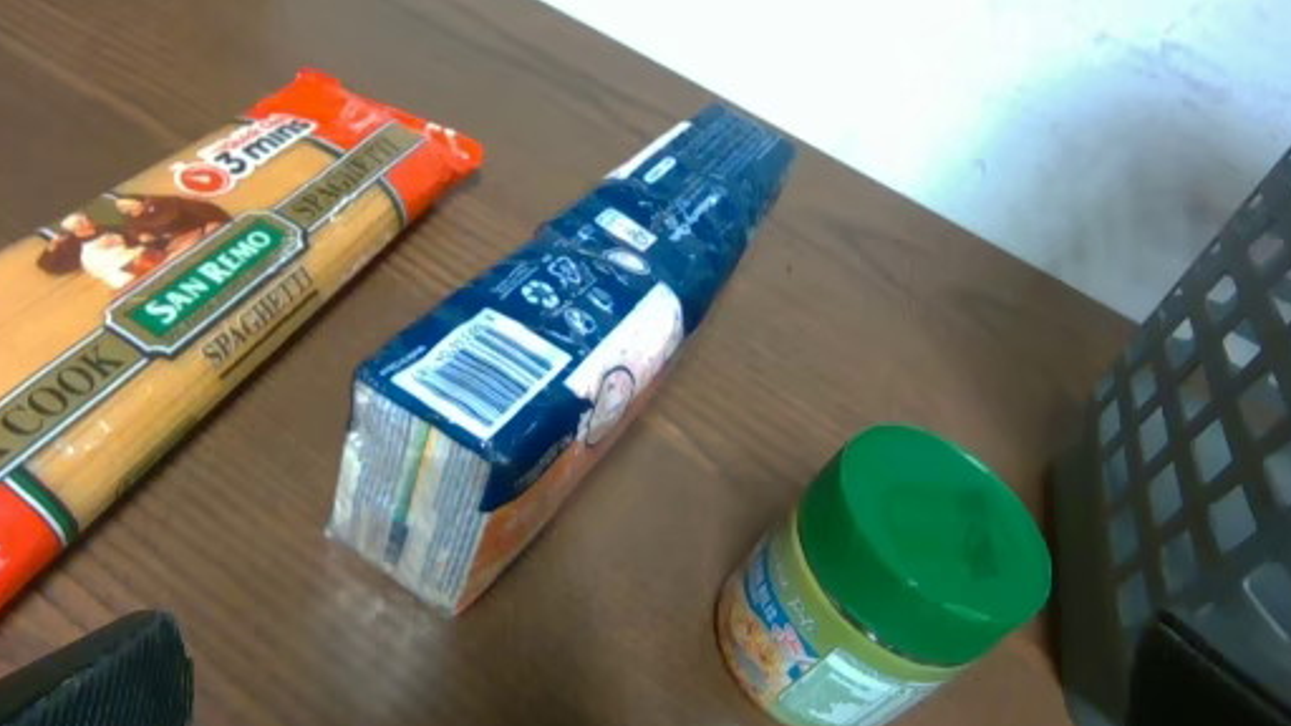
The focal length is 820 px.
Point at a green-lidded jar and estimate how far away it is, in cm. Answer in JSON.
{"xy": [893, 581], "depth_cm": 21.1}
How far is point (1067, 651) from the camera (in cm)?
31.8
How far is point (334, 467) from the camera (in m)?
0.274
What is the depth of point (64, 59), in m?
0.382
